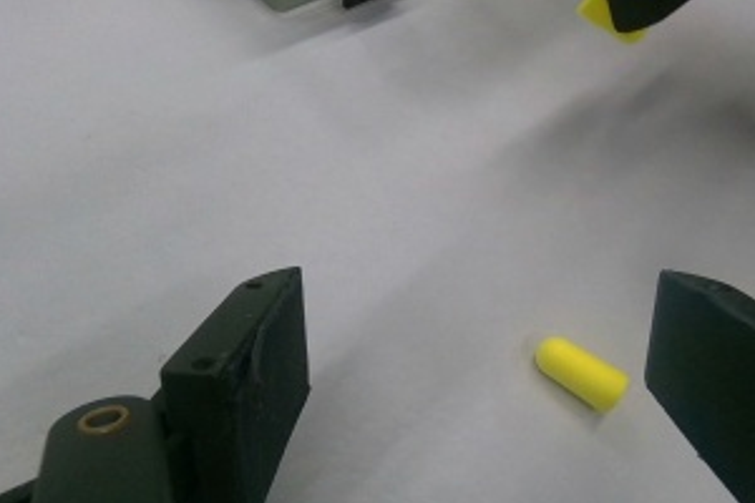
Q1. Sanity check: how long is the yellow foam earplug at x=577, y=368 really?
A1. 2.5 cm.

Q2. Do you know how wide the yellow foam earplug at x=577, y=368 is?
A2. 1.1 cm.

